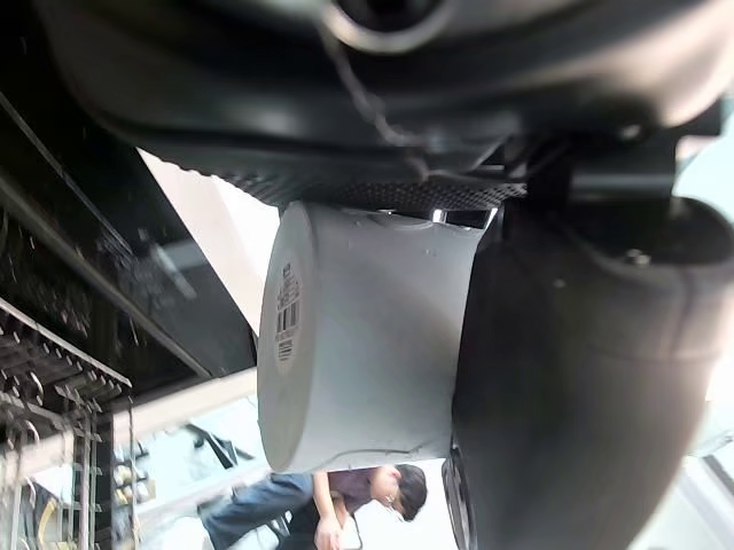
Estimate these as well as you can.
Input: Depth of the surface at x=48, y=215 from the viewer? A rough figure will do.
Output: 30 centimetres
Input: Depth of the surface at x=389, y=204 from the viewer? A rough figure will do.
Output: 8 centimetres
Input: Depth of the surface at x=262, y=122 from the viewer? A rough figure will do.
Output: 5 centimetres
Input: Depth of the surface at x=332, y=259 from the viewer? A rough figure will do.
Output: 7 centimetres
Input: Depth of the surface at x=78, y=486 from the viewer? A rough figure will do.
Output: 47 centimetres
Input: Depth of the surface at x=365, y=309 from the viewer? A rough figure will do.
Output: 7 centimetres
